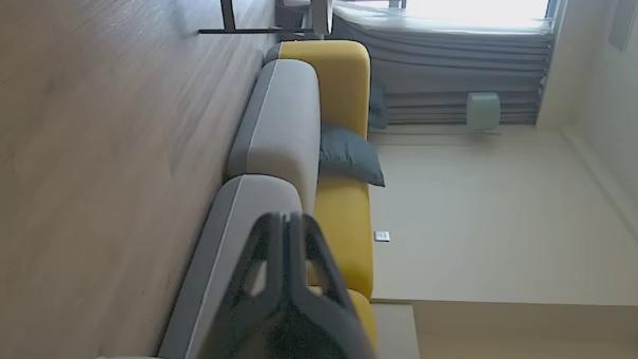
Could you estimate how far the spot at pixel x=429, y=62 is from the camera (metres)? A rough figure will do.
3.82 m, roughly.
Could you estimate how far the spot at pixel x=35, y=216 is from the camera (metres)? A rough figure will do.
0.84 m, roughly.
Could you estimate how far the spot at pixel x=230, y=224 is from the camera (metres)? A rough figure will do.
1.71 m, roughly.
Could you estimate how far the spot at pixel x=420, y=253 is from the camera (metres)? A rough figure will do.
2.91 m, roughly.
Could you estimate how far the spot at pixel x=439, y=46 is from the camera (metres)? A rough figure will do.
3.76 m, roughly.
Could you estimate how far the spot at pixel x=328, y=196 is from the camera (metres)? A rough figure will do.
2.74 m, roughly.
